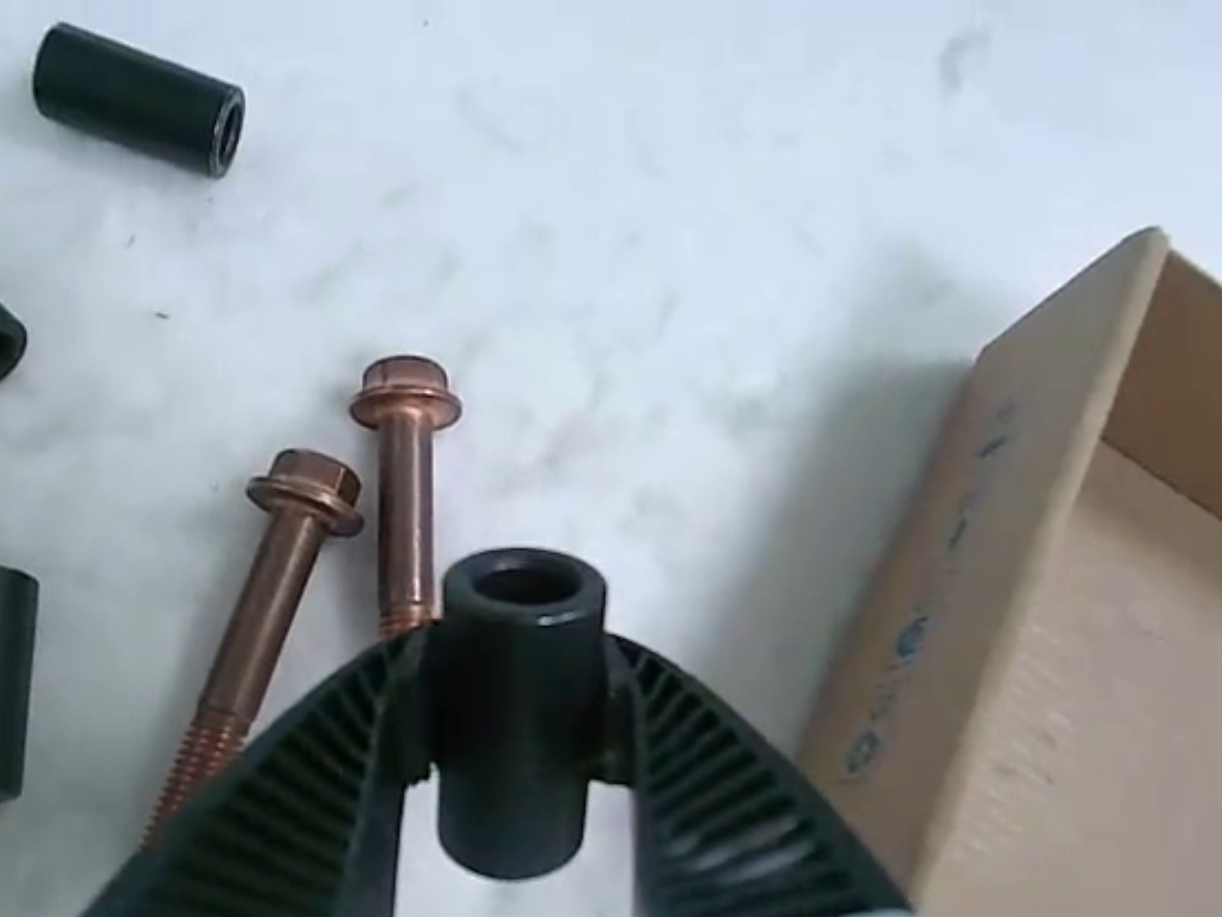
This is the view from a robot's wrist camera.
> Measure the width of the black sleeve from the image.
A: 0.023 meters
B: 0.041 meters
A
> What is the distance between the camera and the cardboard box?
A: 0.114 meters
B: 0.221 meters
B
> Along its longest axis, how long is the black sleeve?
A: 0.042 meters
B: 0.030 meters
A
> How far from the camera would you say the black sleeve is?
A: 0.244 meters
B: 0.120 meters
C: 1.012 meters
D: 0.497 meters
B
